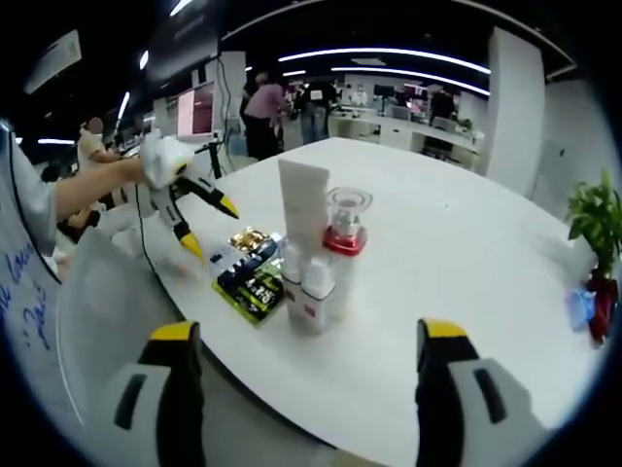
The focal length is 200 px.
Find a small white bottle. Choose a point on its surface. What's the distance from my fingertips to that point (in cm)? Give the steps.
Where the fingertips would meet: at (326, 316), depth ~ 12.8 cm
Small white bottle: at (318, 279), depth ~ 18.0 cm
Forward = object depth - fingertip depth = 18.0 - 12.8 = 5.2 cm
Right of the fingertips ~ -0.3 cm
Down from the fingertips ~ -1.3 cm
Straight-line distance = sqrt(forward**2 + right**2 + down**2) = sqrt(5.2**2 + (-0.3)**2 + (-1.3)**2) = 5.4 cm
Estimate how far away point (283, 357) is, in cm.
20.8
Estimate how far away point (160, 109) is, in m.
2.958
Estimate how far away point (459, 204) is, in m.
0.492
